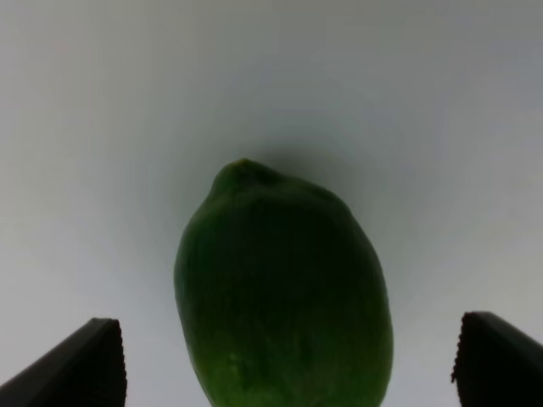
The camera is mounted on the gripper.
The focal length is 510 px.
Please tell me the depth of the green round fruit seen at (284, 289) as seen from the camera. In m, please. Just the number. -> 0.110
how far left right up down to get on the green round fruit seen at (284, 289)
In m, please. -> 0.002 to the left / 0.017 up
